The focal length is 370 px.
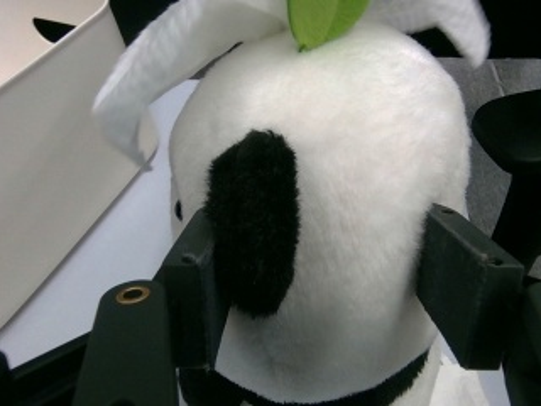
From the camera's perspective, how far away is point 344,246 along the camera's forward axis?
3.34 inches

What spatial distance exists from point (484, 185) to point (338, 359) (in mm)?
1256

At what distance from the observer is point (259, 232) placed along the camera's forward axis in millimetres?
83

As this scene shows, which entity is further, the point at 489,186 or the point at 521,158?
the point at 489,186

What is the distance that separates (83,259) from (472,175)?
1194 mm

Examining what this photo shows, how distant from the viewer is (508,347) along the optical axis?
6.9 centimetres

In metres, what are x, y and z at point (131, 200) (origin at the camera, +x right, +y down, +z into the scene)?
(-0.129, -0.002, 0.349)

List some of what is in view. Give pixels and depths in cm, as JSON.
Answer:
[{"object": "wipe", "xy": [161, 58], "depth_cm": 11.9}, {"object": "black ear", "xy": [254, 220], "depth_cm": 8.3}, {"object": "leaf", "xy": [322, 17], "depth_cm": 8.9}, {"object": "bin wall", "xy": [17, 185], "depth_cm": 25.1}]

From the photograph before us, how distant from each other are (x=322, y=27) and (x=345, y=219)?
4.7cm

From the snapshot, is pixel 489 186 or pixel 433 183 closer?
pixel 433 183

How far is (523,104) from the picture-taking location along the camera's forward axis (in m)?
0.338

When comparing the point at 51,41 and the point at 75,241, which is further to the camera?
the point at 51,41

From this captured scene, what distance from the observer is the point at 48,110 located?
0.829 feet

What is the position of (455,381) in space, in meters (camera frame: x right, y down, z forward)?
(0.122, 0.118, 0.234)

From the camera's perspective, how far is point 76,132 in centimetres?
28.0

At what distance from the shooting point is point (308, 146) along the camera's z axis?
0.085 m

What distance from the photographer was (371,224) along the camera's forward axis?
8.5 centimetres
